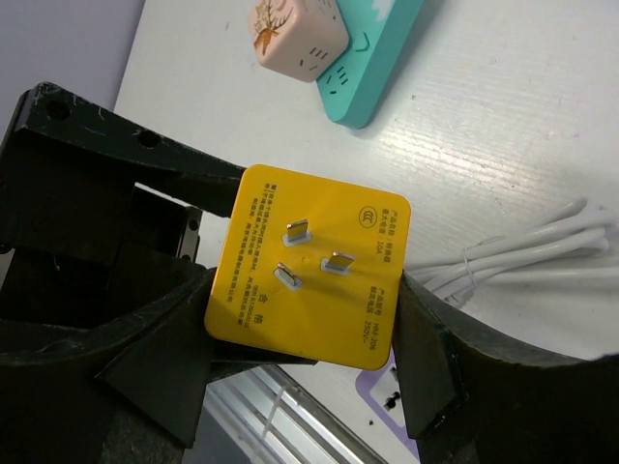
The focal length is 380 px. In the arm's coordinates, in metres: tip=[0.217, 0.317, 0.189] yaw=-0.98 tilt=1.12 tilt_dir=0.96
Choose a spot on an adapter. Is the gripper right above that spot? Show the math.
Adapter: at (309, 261)
Spot straight below the gripper: (303, 277)
Gap right in the picture ≈ 0.018 m
Gap up in the picture ≈ 0.006 m
Picture right, in the arm's axes = (cos(yaw), sin(yaw)) = (cos(-0.98), sin(-0.98)) = (0.557, -0.830)
Picture up, in the arm's axes = (-sin(yaw), cos(yaw)) = (0.830, 0.557)
Move = gap right × picture right + gap up × picture up = 0.018 × (0.557, -0.830) + 0.006 × (0.830, 0.557) = (0.015, -0.012) m
New position = tip + move = (0.217, 0.317) + (0.015, -0.012) = (0.232, 0.305) m
Length of the move = √(0.015² + (-0.012)²) = 0.019 m
Lined up (within 0.02 m)? 0.019 < 0.02, so yes
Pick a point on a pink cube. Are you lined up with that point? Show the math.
Pink cube: at (295, 29)
Spot straight below the gripper: (303, 277)
Gap right in the picture ≈ -0.075 m
Gap up in the picture ≈ 0.181 m
Picture right, in the arm's axes = (cos(yaw), sin(yaw)) = (cos(-0.98), sin(-0.98)) = (0.557, -0.830)
Picture up, in the arm's axes = (-sin(yaw), cos(yaw)) = (0.830, 0.557)
Move = gap right × picture right + gap up × picture up = -0.075 × (0.557, -0.830) + 0.181 × (0.830, 0.557) = (0.108, 0.163) m
New position = tip + move = (0.217, 0.317) + (0.108, 0.163) = (0.325, 0.480) m
Length of the move = √(0.108² + 0.163²) = 0.196 m
Lined up (within 0.02 m)? 0.196 ≥ 0.02, so no
